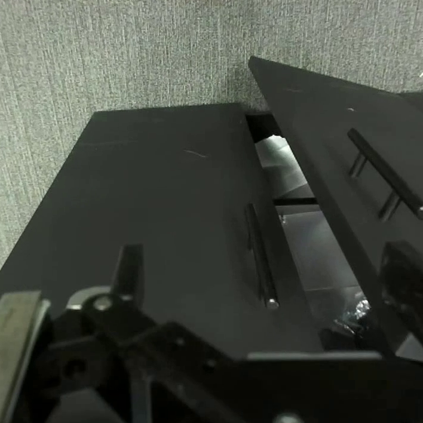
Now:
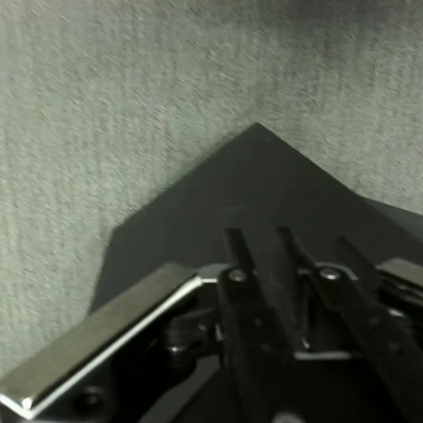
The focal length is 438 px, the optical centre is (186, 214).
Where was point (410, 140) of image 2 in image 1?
[352, 16]
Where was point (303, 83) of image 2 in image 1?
out of view
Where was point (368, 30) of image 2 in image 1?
out of view
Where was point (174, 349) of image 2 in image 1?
on the gripper
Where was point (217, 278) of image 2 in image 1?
on the gripper
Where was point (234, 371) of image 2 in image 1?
on the gripper
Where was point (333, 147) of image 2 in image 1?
[283, 27]
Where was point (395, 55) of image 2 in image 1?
out of view
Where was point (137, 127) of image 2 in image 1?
[111, 21]
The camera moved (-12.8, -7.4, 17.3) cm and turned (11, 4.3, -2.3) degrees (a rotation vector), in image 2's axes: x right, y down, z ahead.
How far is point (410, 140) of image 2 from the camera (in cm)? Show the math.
In image 1: (352, 16)
Lens distortion: small
Without the rotation = (352, 16) rotated by (-11, -4.3, 2.3) degrees = (312, 119)
Shift in x = 312 - 410 = -98 px
Pixels from centre = 312 - 186 = 126 px
Depth = (focal length · move right - pixels from centre · move ahead) / shift = (438 · (-12.8) - 126 · 17.3) / (-98) = (-5606.4 - 2179.8) / (-98) = -7786.2 / (-98) = 79.5 cm
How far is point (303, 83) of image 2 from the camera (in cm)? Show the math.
In image 1: out of view, so can't triangulate
Depth ≈ 77.0 cm
